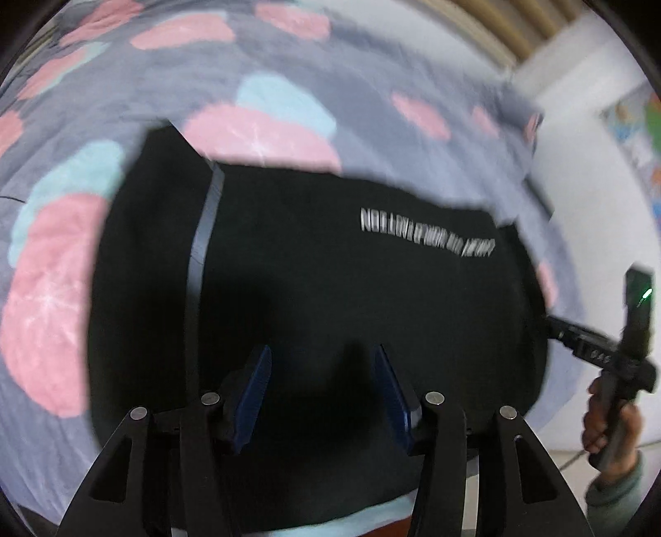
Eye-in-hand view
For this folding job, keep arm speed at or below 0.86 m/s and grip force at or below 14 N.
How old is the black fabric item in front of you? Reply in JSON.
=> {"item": "black fabric item", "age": null, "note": "can't tell from the photo"}
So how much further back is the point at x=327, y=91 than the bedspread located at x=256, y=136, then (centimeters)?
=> 6.5 cm
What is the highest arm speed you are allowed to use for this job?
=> The highest arm speed allowed is 0.86 m/s.
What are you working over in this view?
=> You are over a bed with a patterned cover.
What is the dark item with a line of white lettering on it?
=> A piece of black fabric, possibly clothing
